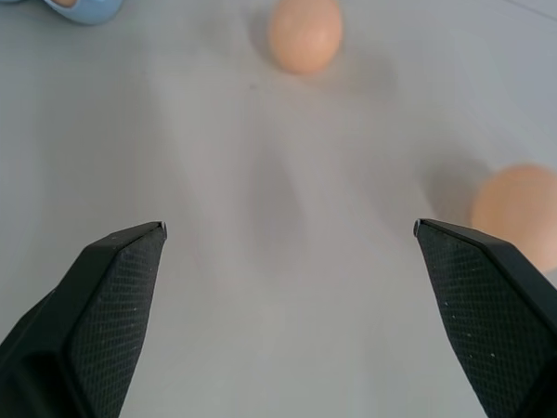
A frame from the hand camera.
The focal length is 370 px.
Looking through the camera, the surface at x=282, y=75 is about 221 mm away.
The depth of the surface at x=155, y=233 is 96 mm.
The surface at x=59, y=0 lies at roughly 195 mm from the camera.
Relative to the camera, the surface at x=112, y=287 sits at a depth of 69 mm.
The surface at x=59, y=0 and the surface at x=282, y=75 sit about 129 mm from each other.
